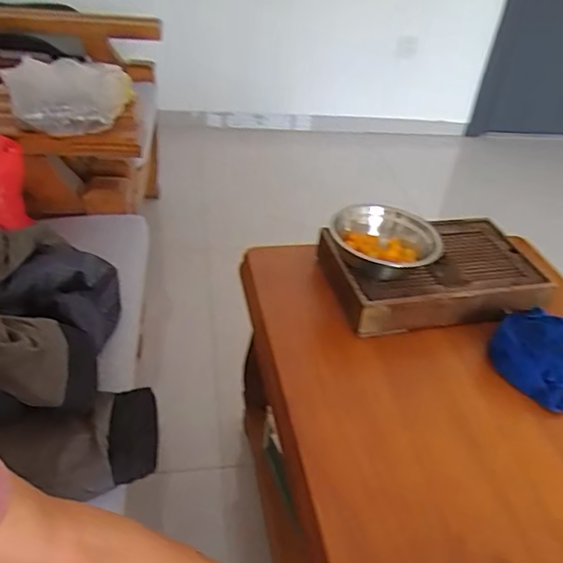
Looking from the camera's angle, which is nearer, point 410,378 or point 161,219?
point 410,378

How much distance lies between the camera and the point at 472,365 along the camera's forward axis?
30.45 inches

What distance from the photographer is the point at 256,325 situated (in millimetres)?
841

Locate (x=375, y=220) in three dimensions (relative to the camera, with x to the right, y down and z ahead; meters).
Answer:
(0.158, -0.102, 0.910)

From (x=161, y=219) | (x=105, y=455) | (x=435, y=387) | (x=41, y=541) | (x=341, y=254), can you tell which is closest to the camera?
(x=41, y=541)

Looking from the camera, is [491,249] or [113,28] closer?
[491,249]

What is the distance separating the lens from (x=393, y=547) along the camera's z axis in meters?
0.576

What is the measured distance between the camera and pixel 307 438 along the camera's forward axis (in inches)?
25.98

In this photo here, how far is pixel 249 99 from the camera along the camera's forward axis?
2.330 meters

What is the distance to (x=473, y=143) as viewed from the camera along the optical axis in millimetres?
2694

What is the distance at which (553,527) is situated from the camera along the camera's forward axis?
59.3 centimetres

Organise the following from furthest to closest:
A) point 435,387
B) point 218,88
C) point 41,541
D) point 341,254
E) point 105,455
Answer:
point 218,88, point 341,254, point 435,387, point 105,455, point 41,541

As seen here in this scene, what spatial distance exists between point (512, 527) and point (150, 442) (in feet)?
1.393

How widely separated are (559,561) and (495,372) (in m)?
0.259

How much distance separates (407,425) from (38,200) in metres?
0.782

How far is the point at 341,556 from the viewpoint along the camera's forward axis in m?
0.561

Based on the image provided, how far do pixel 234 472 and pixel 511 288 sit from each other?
658 mm

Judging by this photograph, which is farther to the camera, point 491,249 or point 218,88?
point 218,88

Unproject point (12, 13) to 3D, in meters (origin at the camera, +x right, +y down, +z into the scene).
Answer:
(-0.742, -0.741, 1.527)

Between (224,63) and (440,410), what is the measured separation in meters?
1.785

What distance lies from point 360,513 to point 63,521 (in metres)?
0.365

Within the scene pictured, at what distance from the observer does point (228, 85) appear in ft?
7.267

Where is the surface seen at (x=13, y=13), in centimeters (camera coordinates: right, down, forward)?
(-74.0, -74.0, 153.1)
